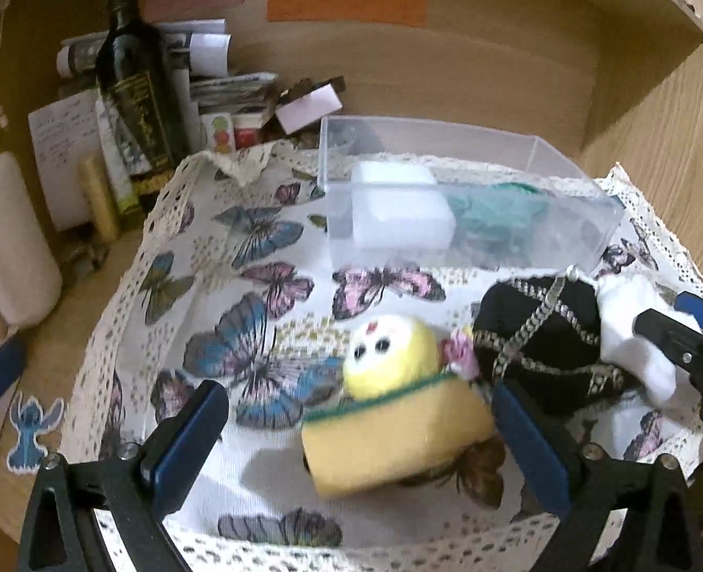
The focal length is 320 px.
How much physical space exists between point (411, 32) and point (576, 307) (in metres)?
0.39

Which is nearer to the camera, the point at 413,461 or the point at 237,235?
the point at 413,461

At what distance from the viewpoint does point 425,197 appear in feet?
0.64

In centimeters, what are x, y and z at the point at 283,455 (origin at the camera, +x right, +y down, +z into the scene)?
(-3.2, 7.8, 13.0)

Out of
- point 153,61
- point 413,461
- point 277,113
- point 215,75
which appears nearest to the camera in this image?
point 413,461

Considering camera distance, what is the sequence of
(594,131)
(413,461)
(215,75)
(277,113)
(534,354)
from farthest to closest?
(594,131) > (277,113) > (215,75) > (534,354) > (413,461)

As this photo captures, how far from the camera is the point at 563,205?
0.649ft

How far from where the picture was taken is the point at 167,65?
207 mm

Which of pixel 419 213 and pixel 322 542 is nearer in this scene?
pixel 322 542

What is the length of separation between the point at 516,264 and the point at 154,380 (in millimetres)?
273

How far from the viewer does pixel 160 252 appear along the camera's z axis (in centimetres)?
23.2

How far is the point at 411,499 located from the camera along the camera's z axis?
11.7 cm

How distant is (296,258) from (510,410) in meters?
0.19

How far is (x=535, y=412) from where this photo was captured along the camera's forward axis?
0.08m

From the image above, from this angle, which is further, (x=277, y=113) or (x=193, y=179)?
(x=277, y=113)

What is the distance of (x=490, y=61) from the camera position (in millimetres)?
344

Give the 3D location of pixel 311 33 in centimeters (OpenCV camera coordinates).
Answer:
(-5.4, -32.4, 31.5)

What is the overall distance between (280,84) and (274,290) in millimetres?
312

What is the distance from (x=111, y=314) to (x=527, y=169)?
455 mm

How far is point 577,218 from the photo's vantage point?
206mm

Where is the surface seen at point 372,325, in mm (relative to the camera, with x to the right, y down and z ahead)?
(10, 19, 150)

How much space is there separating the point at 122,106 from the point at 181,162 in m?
0.08

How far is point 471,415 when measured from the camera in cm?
10.2
